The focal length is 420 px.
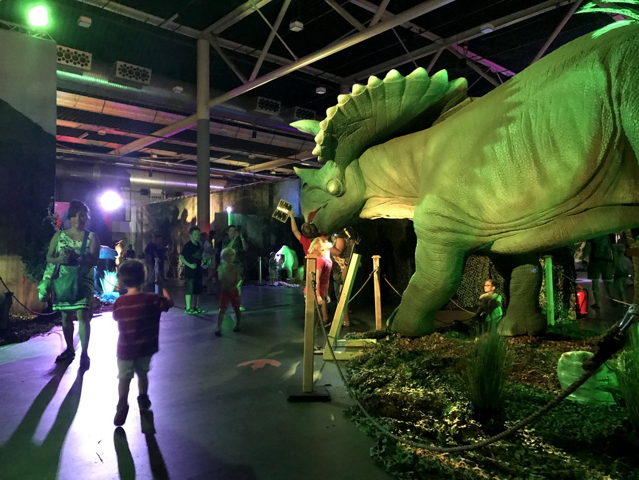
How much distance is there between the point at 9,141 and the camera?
547cm

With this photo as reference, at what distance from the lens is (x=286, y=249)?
37.7ft

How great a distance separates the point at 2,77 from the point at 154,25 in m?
3.78

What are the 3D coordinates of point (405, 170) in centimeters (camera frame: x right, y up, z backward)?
(72, 58, -354)

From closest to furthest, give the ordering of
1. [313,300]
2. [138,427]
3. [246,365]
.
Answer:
[138,427] < [313,300] < [246,365]

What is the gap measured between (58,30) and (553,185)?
30.6 ft

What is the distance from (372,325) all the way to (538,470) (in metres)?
3.69

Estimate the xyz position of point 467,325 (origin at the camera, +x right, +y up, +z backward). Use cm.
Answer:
(168, -97, -477)

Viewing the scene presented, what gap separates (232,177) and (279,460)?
58.0ft

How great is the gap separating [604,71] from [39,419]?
13.1 feet

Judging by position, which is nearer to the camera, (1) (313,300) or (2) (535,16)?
(1) (313,300)

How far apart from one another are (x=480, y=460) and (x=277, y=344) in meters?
2.82

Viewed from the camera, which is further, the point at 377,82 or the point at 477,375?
the point at 377,82

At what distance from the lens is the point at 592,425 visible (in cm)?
229

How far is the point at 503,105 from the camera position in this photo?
9.25 feet

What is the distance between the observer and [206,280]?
33.2 feet

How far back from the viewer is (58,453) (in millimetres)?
2256

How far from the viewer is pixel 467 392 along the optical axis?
240 centimetres

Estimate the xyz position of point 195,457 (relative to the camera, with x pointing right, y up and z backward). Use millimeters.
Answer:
(-651, -1134, -2193)

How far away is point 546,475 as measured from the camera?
1.85 metres

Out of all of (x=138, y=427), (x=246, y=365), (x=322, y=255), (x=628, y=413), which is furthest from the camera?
(x=322, y=255)

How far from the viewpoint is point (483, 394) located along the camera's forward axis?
2.25 metres

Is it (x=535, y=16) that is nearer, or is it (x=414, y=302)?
(x=414, y=302)
